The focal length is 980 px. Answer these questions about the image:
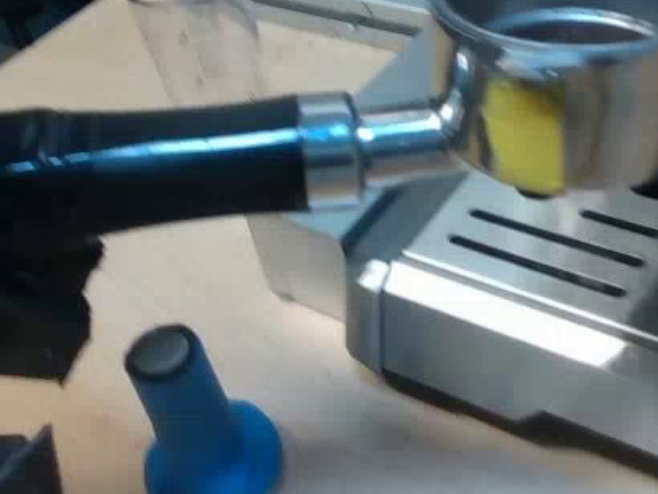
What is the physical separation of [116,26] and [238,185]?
46.4 cm

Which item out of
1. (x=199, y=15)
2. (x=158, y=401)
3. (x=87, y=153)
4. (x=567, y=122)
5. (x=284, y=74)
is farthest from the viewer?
(x=284, y=74)

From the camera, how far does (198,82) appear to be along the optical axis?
1.398 ft

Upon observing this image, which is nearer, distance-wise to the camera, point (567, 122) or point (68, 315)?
point (567, 122)

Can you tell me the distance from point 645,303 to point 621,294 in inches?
0.39

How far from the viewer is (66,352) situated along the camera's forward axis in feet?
0.735

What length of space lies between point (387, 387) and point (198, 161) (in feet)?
0.633

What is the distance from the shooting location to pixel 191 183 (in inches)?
8.25

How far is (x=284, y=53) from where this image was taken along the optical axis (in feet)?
1.891

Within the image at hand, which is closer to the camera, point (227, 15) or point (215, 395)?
point (215, 395)

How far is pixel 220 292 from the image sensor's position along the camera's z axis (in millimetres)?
438

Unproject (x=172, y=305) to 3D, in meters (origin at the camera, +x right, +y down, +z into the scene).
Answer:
(-0.069, 0.026, 0.438)

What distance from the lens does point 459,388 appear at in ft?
1.132

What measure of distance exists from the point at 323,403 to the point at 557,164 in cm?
20.9

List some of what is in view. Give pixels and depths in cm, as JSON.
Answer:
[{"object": "blue tamper", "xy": [207, 438], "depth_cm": 33.4}]

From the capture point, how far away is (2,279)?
214mm

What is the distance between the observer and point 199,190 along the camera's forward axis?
0.690 feet

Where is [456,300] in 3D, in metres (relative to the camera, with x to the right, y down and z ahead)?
(0.044, 0.018, 0.333)
